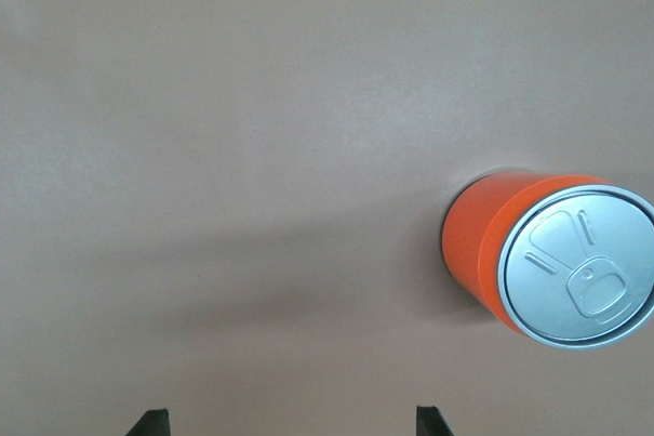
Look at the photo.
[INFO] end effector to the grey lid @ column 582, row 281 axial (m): 0.24
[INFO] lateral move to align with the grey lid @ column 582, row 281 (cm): right: 26
